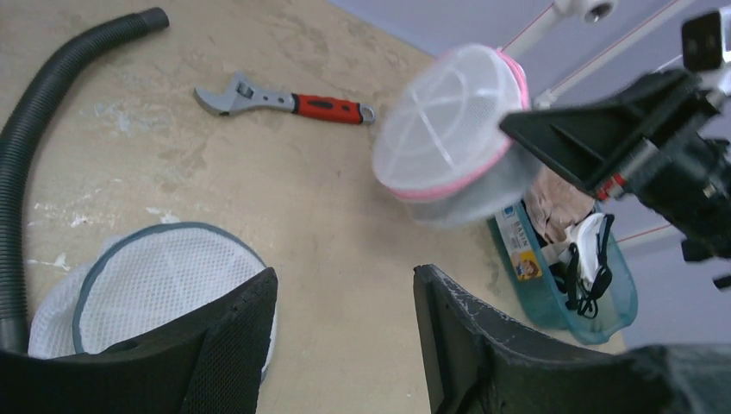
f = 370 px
> How far sideways must you move the gripper to be aligned with the black ribbed hose in inches?
left 11.5
> Approach-axis distance from fingertips to the black ribbed hose, please. Answer in inches. Just the number.
7.8
